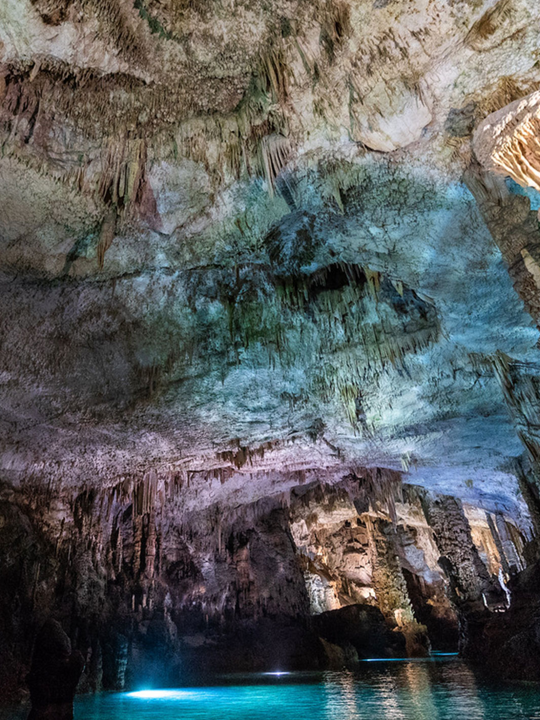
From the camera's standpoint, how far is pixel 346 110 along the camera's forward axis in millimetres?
4903

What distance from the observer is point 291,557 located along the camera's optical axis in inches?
599

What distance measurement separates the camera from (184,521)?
1341 centimetres

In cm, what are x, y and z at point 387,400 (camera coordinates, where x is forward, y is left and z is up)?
(886, -199, -68)

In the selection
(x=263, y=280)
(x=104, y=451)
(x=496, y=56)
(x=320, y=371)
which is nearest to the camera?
(x=496, y=56)

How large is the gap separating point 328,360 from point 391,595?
1557 cm

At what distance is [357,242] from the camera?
20.8 feet

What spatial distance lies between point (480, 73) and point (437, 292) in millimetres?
2661

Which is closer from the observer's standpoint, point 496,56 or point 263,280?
point 496,56

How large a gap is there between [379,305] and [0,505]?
7.53 meters

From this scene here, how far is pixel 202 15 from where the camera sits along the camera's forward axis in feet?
14.4

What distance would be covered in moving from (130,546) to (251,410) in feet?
18.7

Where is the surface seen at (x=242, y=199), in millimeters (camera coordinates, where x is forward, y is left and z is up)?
(5734, 300, 1748)

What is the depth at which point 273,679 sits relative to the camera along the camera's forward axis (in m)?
11.3

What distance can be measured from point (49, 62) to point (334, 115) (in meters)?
2.55

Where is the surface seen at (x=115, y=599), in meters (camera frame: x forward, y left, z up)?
(11.78, 3.48, -5.40)

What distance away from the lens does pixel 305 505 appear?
49.9ft

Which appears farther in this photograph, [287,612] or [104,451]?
[287,612]

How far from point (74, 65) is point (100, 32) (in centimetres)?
38

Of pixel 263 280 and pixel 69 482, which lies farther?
pixel 69 482

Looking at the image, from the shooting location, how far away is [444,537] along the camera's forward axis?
45.1ft

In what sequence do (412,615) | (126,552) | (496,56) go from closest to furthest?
(496,56) → (126,552) → (412,615)

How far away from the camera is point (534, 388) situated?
8.03 metres
